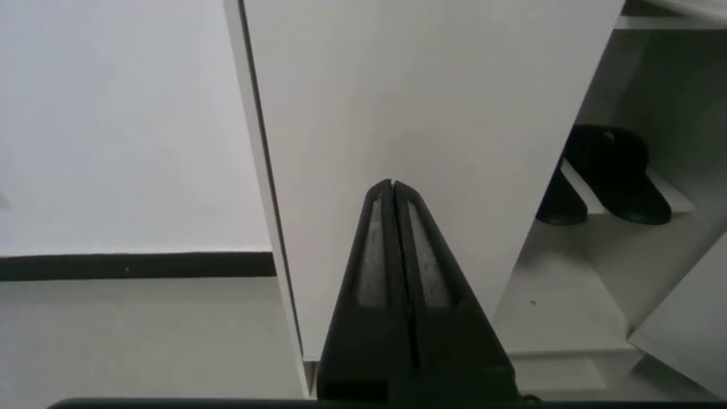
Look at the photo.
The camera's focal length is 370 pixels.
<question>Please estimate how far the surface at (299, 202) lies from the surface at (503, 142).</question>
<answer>15.7 centimeters</answer>
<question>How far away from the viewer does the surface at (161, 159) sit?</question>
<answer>56.6 centimeters</answer>
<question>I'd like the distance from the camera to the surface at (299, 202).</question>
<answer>28.4 centimeters</answer>
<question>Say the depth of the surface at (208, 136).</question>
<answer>54.4 centimeters</answer>
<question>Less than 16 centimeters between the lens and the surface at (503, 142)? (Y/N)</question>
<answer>N</answer>
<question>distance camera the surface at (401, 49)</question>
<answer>22.4 centimeters</answer>
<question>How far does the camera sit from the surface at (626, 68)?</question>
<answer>51.0 centimeters</answer>
